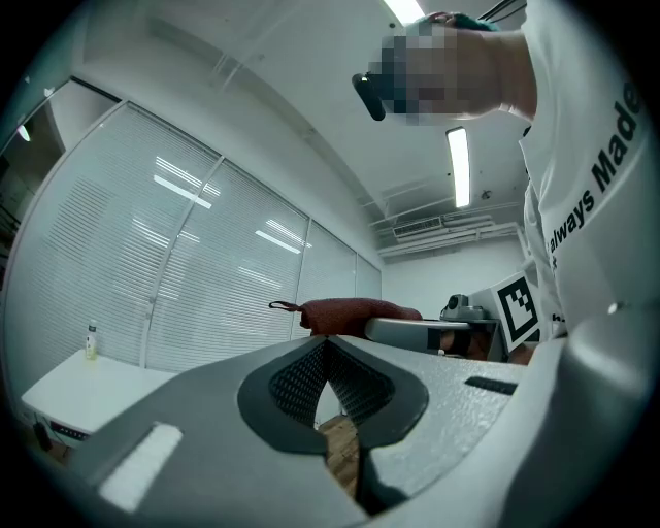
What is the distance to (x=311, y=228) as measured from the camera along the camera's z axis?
1.75 meters

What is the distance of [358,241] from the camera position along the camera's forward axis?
8.606 ft

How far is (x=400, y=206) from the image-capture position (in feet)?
9.14

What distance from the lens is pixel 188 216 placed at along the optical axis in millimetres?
811

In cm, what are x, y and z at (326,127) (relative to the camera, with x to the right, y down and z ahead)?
(-4.3, -168.1, 157.9)

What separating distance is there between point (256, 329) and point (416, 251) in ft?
10.40

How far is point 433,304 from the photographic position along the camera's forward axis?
8.594 ft

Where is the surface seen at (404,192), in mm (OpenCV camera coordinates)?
(1276, -1194, 2376)

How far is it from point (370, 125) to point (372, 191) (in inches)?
44.23

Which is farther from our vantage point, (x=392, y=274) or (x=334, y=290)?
(x=392, y=274)

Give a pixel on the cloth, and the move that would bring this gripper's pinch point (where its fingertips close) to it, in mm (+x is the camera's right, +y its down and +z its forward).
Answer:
[352, 315], offset (15, 2, 47)

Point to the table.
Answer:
[83,387]

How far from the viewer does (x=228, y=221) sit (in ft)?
3.42

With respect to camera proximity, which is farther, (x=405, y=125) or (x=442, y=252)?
(x=442, y=252)

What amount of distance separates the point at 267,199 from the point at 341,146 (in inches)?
51.91

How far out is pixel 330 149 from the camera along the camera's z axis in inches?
79.70

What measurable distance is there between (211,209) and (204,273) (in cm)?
46.8

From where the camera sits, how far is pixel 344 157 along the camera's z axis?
197.4 cm

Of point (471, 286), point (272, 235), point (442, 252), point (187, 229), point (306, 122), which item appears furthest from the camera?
point (442, 252)
